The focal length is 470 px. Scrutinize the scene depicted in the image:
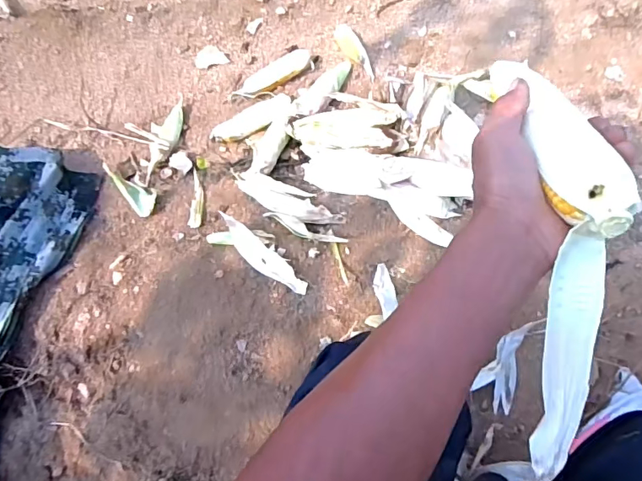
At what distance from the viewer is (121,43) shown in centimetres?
116.6

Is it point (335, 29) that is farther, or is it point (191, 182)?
point (335, 29)

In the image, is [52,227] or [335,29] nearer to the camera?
[52,227]

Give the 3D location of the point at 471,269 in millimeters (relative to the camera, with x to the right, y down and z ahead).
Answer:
(92, 18, 285)

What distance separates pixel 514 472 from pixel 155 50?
1169 mm

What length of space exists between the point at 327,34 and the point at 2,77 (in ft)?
2.534

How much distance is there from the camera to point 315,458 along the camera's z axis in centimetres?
24.8

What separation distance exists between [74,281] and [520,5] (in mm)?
1209

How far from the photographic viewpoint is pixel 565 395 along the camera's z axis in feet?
1.043

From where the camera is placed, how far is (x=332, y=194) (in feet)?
3.181

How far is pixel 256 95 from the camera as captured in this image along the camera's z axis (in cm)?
106.9

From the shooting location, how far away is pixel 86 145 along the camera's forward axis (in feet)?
3.493

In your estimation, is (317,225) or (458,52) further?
(458,52)

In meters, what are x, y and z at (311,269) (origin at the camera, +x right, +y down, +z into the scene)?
(-0.015, 0.051, 0.850)

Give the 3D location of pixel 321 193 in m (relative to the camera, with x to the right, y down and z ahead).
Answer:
(0.002, -0.098, 0.969)

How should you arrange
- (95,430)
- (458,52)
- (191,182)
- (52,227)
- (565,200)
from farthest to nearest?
(458,52) > (191,182) > (52,227) > (95,430) > (565,200)

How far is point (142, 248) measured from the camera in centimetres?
89.9

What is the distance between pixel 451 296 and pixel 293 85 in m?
0.906

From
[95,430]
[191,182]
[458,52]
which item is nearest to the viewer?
[95,430]

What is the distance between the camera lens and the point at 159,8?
1.203 m

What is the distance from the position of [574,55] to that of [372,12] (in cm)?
51.5

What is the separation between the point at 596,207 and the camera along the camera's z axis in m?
0.282

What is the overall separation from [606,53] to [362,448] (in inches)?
49.98
